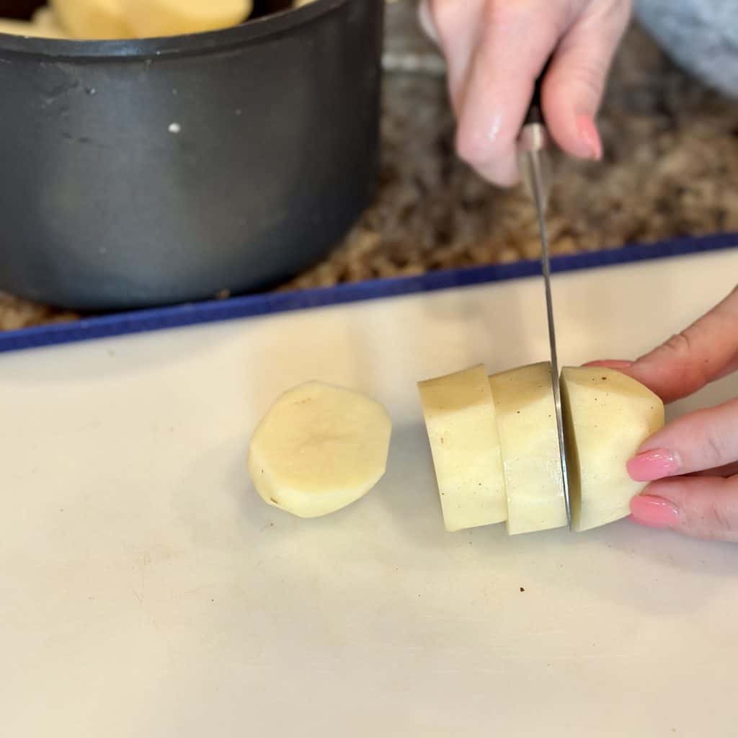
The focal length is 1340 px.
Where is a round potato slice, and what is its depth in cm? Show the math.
Position in the image: (318, 450)
Edges: (255, 486), (385, 411)
Size in pixels = √((385 - 255)² + (486 - 411)²) = 150 px
True size ≈ 5.2 cm
Distance from the camera = focal length · true size / size in pixels = 1340 · 5.2 / 150 = 46.5 cm
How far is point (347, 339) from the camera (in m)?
0.530
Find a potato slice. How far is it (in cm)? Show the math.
Position in the image: (529, 449)
Edges: (522, 367), (538, 530)
Size in pixels = √((538 - 522)² + (530 - 367)²) = 164 px
True size ≈ 5.4 cm
Distance from the camera = focal length · true size / size in pixels = 1340 · 5.4 / 164 = 44.1 cm
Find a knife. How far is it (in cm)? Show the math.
Position in the image: (540, 201)
Edges: (544, 68), (570, 529)
Size in pixels = √((570 - 544)² + (529 - 68)²) = 462 px
True size ≈ 17.4 cm
Distance from the camera = focal length · true size / size in pixels = 1340 · 17.4 / 462 = 50.5 cm
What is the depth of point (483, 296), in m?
0.545
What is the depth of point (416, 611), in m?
0.446
